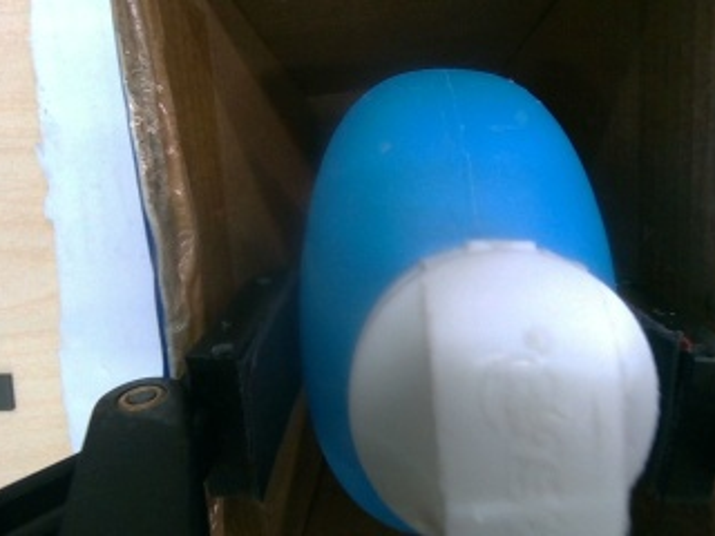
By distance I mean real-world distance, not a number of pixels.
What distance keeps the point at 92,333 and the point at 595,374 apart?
10.62 inches

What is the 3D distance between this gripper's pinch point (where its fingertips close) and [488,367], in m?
0.060

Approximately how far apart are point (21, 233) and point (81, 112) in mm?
75

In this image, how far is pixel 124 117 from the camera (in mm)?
251

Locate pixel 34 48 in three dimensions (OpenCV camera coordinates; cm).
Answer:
(-16.1, -11.0, 25.3)

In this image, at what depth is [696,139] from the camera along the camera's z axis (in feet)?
0.269

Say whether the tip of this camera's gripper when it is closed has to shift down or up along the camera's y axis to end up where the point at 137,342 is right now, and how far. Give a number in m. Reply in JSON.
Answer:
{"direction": "down", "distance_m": 0.032}

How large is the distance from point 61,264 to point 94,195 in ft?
0.134

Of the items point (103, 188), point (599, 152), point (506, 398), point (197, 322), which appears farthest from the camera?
point (103, 188)

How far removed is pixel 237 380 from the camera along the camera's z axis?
6.8 cm

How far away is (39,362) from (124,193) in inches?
4.37

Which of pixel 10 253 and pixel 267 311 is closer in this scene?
pixel 267 311

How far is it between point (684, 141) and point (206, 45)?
9.5cm

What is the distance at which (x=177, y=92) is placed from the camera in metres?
0.084

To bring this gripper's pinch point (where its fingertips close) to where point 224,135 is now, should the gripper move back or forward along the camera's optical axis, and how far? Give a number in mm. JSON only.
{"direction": "back", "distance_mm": 23}

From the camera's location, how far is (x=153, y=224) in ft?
0.265

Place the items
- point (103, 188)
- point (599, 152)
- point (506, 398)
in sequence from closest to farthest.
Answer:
point (506, 398)
point (599, 152)
point (103, 188)

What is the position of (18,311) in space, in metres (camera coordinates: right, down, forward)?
(-0.185, 0.024, 0.278)

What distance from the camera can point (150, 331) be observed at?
0.262 m

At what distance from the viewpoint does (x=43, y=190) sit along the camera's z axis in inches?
10.54

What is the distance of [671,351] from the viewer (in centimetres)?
6.8

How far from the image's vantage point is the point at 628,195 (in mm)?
97

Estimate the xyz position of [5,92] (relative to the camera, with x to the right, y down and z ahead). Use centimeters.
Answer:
(-18.2, -9.1, 26.4)

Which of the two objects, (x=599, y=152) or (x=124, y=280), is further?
(x=124, y=280)

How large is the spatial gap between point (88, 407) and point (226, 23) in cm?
23.8

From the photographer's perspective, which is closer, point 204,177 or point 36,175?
point 204,177

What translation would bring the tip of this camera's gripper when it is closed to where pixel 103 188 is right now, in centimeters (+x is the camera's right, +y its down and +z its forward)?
(-14.6, -4.8, 14.3)
